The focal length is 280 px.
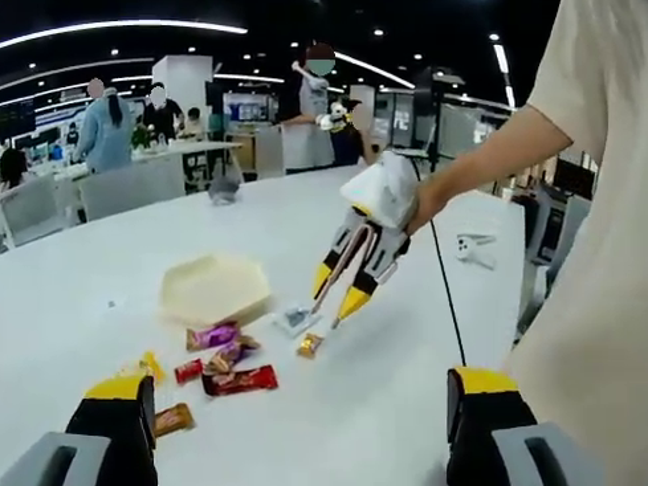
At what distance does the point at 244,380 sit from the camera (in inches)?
12.26

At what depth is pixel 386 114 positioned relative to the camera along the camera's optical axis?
18.109ft

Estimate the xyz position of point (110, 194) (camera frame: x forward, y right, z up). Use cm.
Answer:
(88.2, -85.3, 20.3)

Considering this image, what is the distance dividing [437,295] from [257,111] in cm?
598.2

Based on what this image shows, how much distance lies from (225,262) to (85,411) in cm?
52.2

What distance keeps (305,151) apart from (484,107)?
5292 millimetres

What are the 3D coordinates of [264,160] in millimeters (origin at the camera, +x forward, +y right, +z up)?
(4513, -984, 1386)

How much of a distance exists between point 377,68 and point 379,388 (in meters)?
6.308

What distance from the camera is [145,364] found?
28.6cm

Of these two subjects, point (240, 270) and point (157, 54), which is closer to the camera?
point (240, 270)

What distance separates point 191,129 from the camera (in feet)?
12.187

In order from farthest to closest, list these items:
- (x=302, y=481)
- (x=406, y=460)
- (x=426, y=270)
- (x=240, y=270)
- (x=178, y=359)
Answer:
(x=426, y=270)
(x=240, y=270)
(x=178, y=359)
(x=406, y=460)
(x=302, y=481)

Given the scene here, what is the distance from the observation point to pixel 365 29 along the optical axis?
12.682 feet

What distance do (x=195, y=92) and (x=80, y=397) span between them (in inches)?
229.48

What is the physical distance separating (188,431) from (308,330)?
0.240 metres

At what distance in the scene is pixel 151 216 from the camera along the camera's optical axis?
0.825 metres

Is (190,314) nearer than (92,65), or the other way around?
(190,314)

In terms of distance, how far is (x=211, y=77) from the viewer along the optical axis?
4681 millimetres

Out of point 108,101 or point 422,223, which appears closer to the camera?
point 422,223

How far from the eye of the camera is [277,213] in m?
0.905

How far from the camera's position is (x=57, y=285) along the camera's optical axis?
417 mm

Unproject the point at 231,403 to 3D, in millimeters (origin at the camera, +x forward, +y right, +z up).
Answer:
(289, -109, -197)

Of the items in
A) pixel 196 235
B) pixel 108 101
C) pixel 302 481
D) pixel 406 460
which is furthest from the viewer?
pixel 108 101
